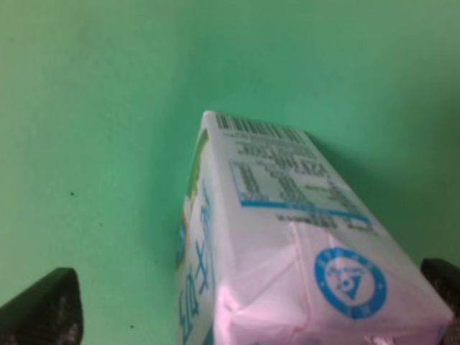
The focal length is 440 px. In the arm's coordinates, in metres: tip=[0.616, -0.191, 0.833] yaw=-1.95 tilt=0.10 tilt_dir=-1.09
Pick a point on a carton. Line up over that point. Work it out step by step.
Carton: pixel (287, 244)
Going straight down, the gripper lands at: (221, 195)
Error right in the image: about 0.004 m
Error up in the image: about 0.027 m (measured parallel to the ground, though from here the point appears below the landing spot)
Image right, in the arm's axes = (cos(yaw), sin(yaw)) = (cos(-1.95), sin(-1.95)) = (-0.370, -0.929)
Image up, in the arm's axes = (-sin(yaw), cos(yaw)) = (0.929, -0.370)
Move = error right * image right + error up * image up = 0.004 * (-0.370, -0.929) + 0.027 * (0.929, -0.370) = (0.024, -0.014) m
Target = tip + move = (0.616, -0.191) + (0.024, -0.014) = (0.640, -0.205) m
Distance to move = sqrt(0.024^2 + (-0.014)^2) = 0.028 m
Lined up to begin with (within 0.02 m)? 0.028 >= 0.02, so no
